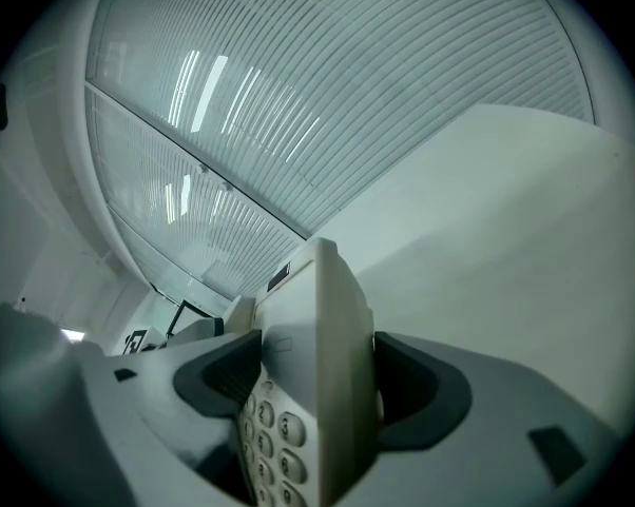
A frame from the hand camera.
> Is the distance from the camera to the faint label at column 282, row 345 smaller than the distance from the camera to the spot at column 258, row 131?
yes
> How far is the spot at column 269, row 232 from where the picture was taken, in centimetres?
Approximately 58.5 centimetres.
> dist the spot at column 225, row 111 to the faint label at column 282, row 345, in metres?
Just about 0.539 metres.
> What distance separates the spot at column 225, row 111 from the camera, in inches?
The depth is 11.9 inches.
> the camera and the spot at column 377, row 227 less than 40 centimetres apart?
yes
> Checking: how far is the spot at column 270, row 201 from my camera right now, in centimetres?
About 50.0 centimetres from the camera.
